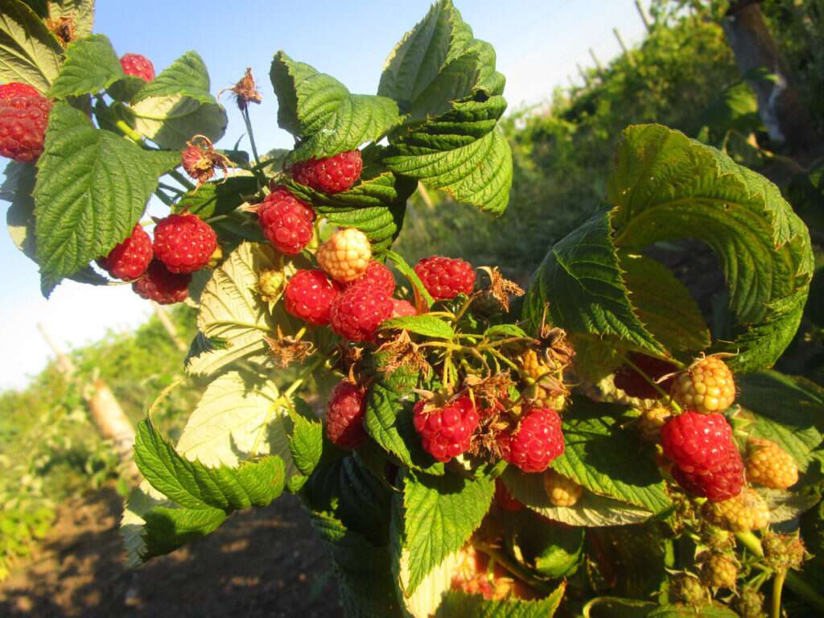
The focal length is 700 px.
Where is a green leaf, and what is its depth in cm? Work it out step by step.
Pixel: (724, 224)
Edge pixels: (625, 132), (798, 322)
Apparent size = sqrt((798 - 625)^2 + (322 - 132)^2) = 257 px
Real size ≈ 6.6 cm
Distance from the camera = focal length * real size / apparent size = 700 * 6.6 / 257 = 18.0 cm
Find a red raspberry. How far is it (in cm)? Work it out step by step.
Pixel: (704, 455)
Edge pixels: (677, 415), (732, 496)
Apparent size = sqrt((732 - 677)^2 + (496 - 415)^2) = 98 px
Real size ≈ 2.5 cm
Distance from the camera = focal length * real size / apparent size = 700 * 2.5 / 98 = 17.9 cm
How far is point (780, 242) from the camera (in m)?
0.170
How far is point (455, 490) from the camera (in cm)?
19.2
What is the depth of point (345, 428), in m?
0.189
